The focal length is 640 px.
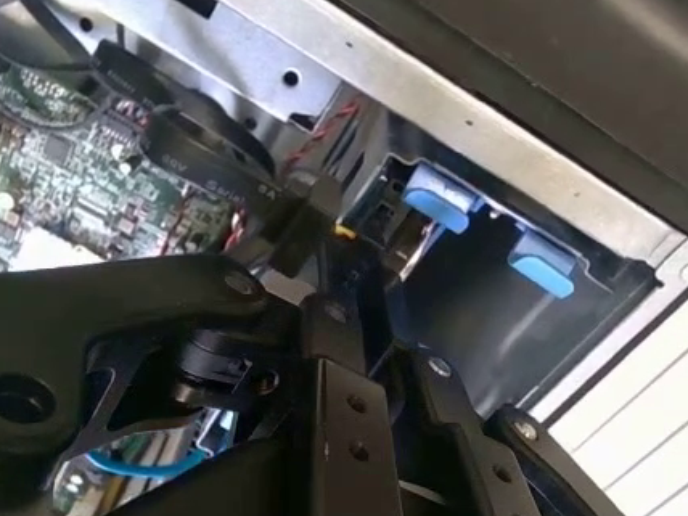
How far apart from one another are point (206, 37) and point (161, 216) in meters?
0.13

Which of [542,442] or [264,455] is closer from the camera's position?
[264,455]

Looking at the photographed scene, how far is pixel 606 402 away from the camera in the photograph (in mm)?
360

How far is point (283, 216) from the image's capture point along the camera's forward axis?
115mm

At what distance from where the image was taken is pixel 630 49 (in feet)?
0.41

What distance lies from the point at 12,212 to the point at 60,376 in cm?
27.3

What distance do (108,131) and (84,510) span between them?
0.804 feet

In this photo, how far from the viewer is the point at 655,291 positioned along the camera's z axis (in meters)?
0.15

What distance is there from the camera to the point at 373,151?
0.539 ft

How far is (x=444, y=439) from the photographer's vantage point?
0.336 feet

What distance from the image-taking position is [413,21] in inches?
4.81

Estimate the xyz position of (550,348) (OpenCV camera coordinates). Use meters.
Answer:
(0.057, 0.025, 0.176)

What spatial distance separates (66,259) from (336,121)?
18.4 cm

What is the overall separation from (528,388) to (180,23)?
0.482ft

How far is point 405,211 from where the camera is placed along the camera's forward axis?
0.16 metres

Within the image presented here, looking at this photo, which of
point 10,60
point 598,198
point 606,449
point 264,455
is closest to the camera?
point 264,455

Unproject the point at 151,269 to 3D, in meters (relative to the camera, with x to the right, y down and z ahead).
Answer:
(-0.031, 0.002, 0.101)

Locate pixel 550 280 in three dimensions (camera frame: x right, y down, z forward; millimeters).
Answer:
(50, 6, 154)

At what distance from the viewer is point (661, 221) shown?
138mm

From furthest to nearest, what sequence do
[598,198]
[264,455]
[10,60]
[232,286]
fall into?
[10,60] > [598,198] > [232,286] > [264,455]

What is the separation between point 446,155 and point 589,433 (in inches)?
11.10

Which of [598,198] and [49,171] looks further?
[49,171]
